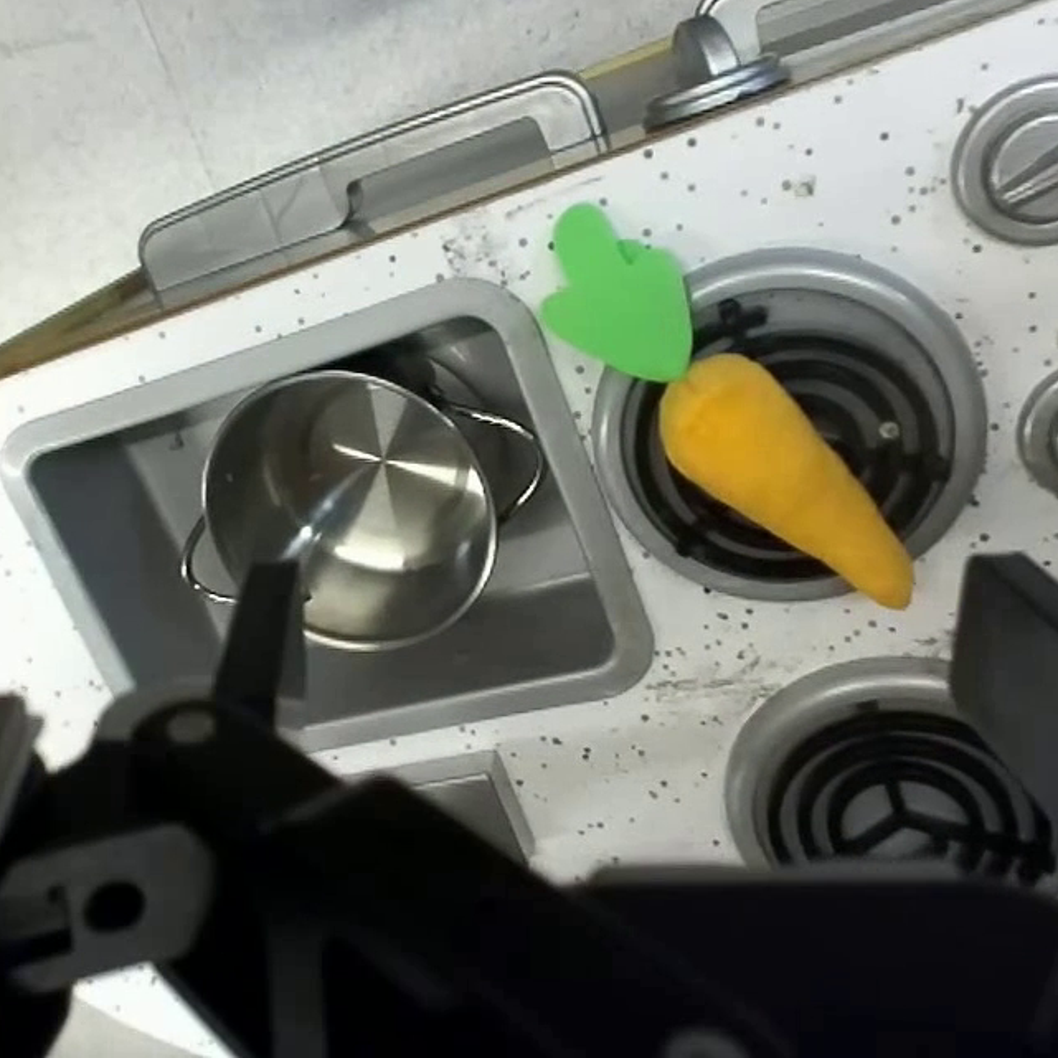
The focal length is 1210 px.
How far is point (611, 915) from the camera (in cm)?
8.7
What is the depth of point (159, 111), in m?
1.037
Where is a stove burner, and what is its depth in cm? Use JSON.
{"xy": [864, 403], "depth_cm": 40.7}
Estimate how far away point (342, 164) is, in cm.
57.7
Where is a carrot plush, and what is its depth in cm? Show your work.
Position in the image: (746, 449)
Edge pixels: (555, 231), (890, 607)
Apparent size = sqrt((890 - 555)^2 + (607 - 231)^2) = 504 px
Actual size: about 17.3 cm
Distance = focal length * actual size / apparent size = 1210 * 17.3 / 504 = 41.5 cm
